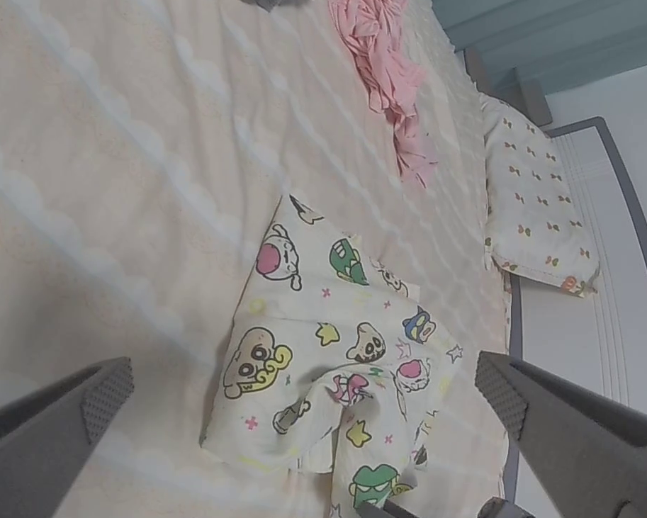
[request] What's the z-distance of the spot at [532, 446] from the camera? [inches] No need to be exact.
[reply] The spot at [532, 446] sits about 3 in away.
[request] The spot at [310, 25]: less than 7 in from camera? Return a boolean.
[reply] false
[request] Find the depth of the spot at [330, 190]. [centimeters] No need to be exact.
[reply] Close to 36 cm.
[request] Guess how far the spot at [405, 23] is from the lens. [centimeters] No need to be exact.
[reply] I'd say 67 cm.
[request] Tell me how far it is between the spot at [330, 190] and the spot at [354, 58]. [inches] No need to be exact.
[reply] Roughly 9 in in a straight line.
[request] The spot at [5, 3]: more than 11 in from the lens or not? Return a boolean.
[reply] false
